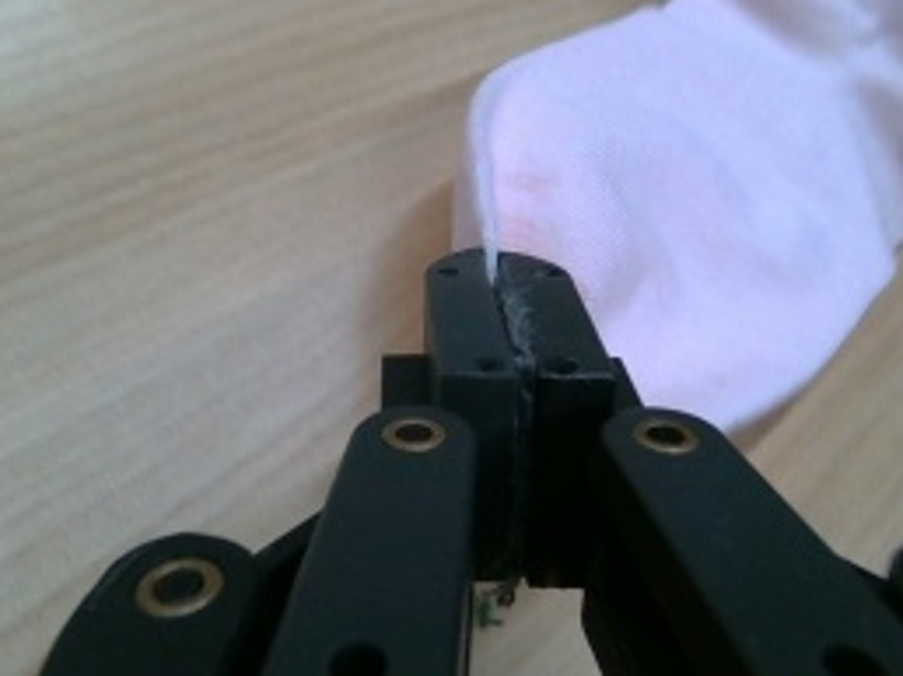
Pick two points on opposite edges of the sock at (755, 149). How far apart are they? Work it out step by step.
Actual size ≈ 8.3 cm
Endpoints: (628, 19), (885, 282)
Size in the image = √((885 - 628)² + (282 - 19)²) = 368 px
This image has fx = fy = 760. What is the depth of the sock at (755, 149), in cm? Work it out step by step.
Depth = focal length · actual size / size in the image = 760 · 8.3 / 368 = 17.1 cm
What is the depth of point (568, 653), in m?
0.112
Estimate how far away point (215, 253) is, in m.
0.128
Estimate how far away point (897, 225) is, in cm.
19.0
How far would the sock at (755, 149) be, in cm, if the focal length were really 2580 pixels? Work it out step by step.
Depth = focal length · actual size / size in the image = 2580 · 8.3 / 368 = 58.2 cm
